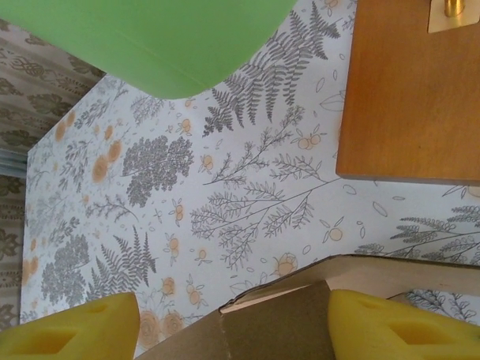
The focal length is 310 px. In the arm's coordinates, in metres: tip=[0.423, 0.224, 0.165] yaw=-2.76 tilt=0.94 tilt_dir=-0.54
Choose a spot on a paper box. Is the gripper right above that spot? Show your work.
Paper box: pixel (275, 339)
Going straight down, the gripper lands at: (278, 299)
Gap right in the image ≈ 0.001 m
Gap up in the image ≈ -0.012 m
Image right, in the arm's axes = (cos(yaw), sin(yaw)) = (cos(-2.76), sin(-2.76)) = (-0.928, -0.372)
Image up, in the arm's axes = (-sin(yaw), cos(yaw)) = (0.372, -0.928)
Move = gap right · image right + gap up · image up = 0.001 · (-0.928, -0.372) + (-0.012) · (0.372, -0.928) = (-0.005, 0.011) m
Goal = tip + move = (0.423, 0.224) + (-0.005, 0.011) = (0.418, 0.235) m
Distance to move = √((-0.005)² + 0.011²) = 0.012 m
Lined up (within 0.02 m)? 0.012 < 0.02, so yes
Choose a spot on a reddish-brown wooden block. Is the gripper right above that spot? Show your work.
Reddish-brown wooden block: pixel (401, 87)
Going straight down, the gripper lands at: (278, 299)
Gap right in the image ≈ 0.039 m
Gap up in the image ≈ 0.122 m
Image right, in the arm's axes = (cos(yaw), sin(yaw)) = (cos(-2.76), sin(-2.76)) = (-0.928, -0.372)
Image up, in the arm's axes = (-sin(yaw), cos(yaw)) = (0.372, -0.928)
Move = gap right · image right + gap up · image up = 0.039 · (-0.928, -0.372) + 0.122 · (0.372, -0.928) = (0.009, -0.128) m
Goal = tip + move = (0.423, 0.224) + (0.009, -0.128) = (0.432, 0.096) m
Distance to move = √(0.009² + (-0.128)²) = 0.128 m
Lined up (within 0.02 m)? 0.128 ≥ 0.02, so no
